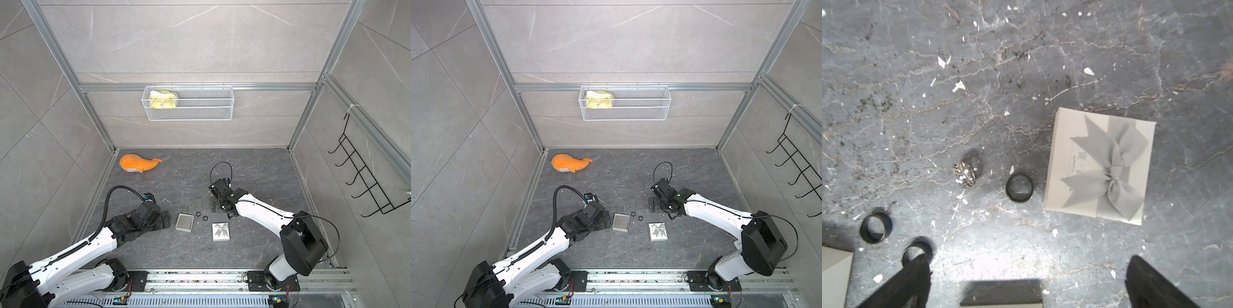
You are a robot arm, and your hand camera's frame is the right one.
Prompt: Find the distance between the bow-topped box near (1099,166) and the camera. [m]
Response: ~0.152 m

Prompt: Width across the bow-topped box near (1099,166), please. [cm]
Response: ~7.6 cm

